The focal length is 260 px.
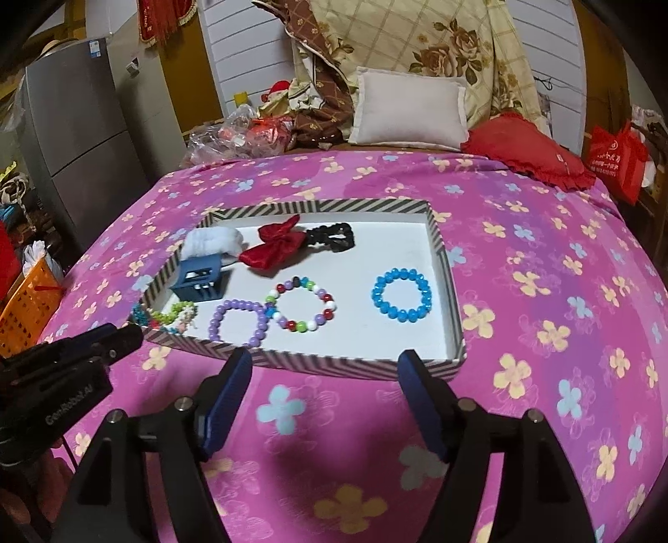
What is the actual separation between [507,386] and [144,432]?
23.5cm

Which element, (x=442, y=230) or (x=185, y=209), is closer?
(x=442, y=230)

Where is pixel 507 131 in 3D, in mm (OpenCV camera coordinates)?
(532, -444, 487)

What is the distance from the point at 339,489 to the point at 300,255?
25.3 cm

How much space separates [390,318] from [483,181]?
401mm

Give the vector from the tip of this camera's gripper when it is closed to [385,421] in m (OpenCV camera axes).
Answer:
(0.045, 0.062, 0.035)

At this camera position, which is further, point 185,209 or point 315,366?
point 185,209

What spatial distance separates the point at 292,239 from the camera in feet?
0.95

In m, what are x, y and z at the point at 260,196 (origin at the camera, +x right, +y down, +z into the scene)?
(-0.122, -0.177, 0.476)

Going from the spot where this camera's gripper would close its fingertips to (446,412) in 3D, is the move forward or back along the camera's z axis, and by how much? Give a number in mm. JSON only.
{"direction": "back", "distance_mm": 59}

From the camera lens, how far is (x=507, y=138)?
18.81 inches

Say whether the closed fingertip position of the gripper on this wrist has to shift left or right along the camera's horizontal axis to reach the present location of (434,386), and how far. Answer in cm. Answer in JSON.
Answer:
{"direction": "right", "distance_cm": 4.1}

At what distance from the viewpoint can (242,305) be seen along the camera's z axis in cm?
26.0

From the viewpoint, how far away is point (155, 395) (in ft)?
0.66

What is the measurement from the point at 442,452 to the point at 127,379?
307 mm

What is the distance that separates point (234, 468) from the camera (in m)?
0.15

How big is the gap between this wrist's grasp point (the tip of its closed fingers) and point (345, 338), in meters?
0.09

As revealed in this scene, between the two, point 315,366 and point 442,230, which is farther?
point 442,230

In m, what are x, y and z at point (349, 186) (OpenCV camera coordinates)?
(0.046, -0.168, 0.407)

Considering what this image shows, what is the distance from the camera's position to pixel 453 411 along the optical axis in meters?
0.07

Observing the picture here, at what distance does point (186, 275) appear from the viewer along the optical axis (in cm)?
29.1

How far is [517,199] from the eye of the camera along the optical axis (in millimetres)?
353

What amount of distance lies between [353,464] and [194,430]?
12.7 centimetres

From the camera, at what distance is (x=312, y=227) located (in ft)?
1.16

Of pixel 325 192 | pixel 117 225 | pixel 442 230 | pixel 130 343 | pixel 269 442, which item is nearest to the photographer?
pixel 130 343

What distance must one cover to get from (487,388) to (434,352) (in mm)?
58

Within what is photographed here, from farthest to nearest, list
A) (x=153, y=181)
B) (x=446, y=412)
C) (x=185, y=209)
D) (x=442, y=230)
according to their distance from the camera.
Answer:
(x=153, y=181) > (x=185, y=209) > (x=442, y=230) > (x=446, y=412)
